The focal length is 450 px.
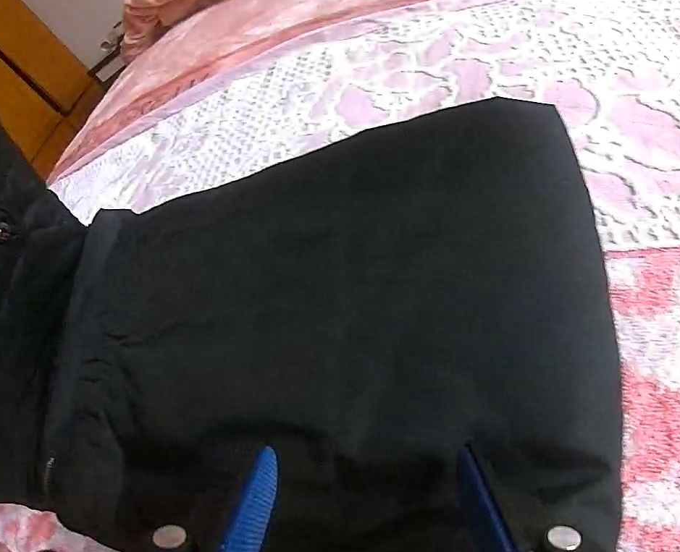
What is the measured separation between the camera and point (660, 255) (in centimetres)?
18.9

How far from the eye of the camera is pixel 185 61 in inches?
31.53

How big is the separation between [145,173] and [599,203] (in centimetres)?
53.8

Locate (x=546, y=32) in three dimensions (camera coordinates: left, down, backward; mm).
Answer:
(-183, -235, -337)

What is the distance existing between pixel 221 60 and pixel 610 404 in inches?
29.05

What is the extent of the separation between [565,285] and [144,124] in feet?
2.36

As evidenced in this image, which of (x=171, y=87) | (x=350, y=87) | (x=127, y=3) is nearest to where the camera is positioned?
(x=350, y=87)

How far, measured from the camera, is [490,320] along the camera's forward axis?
0.593ft

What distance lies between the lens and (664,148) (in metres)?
0.22

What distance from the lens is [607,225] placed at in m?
0.21

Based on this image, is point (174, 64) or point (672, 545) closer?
point (672, 545)

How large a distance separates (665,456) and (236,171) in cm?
41.4

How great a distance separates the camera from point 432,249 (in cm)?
20.9

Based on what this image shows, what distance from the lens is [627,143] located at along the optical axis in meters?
0.24

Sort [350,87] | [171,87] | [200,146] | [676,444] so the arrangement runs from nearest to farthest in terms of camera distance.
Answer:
[676,444]
[350,87]
[200,146]
[171,87]

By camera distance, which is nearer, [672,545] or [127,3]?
[672,545]

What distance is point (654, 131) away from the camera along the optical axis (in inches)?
9.23

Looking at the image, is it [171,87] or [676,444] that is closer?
[676,444]

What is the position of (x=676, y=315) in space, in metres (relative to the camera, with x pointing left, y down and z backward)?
(-0.161, 0.013, -0.169)

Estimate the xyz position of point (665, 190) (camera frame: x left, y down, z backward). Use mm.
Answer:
(-187, -59, -208)

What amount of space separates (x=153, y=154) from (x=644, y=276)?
594mm

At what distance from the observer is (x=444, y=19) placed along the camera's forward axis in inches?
16.57

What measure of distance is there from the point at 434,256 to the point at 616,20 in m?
0.34
